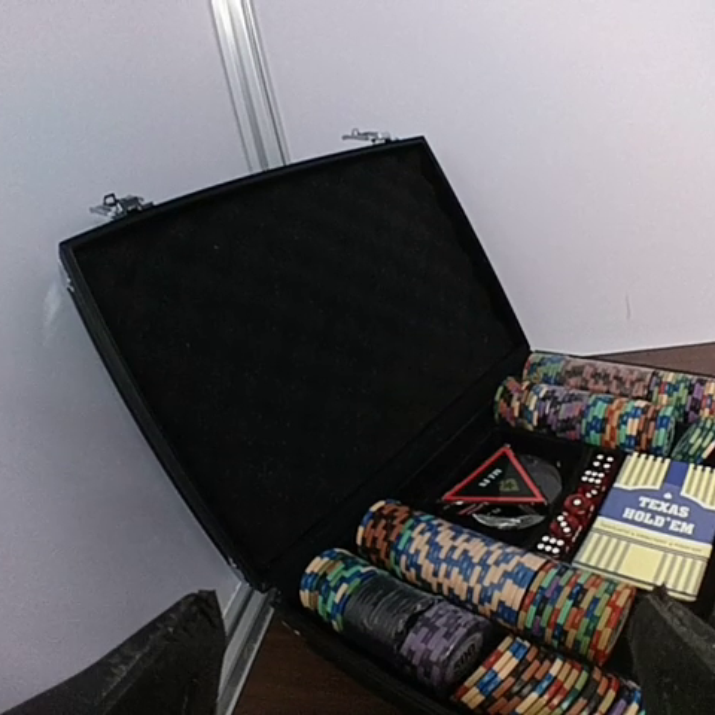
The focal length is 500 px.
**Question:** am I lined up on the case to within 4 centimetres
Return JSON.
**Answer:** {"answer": false}

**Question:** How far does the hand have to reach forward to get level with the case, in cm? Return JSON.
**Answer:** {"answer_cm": 19.3}

